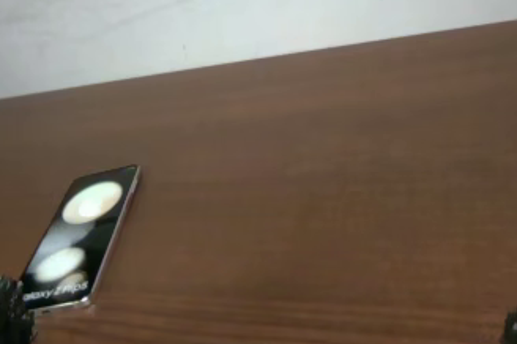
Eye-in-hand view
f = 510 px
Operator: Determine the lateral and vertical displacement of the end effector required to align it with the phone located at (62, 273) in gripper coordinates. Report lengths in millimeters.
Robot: 160mm to the left, 192mm down.
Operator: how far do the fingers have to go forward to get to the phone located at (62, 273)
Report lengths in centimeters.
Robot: 22.7cm.
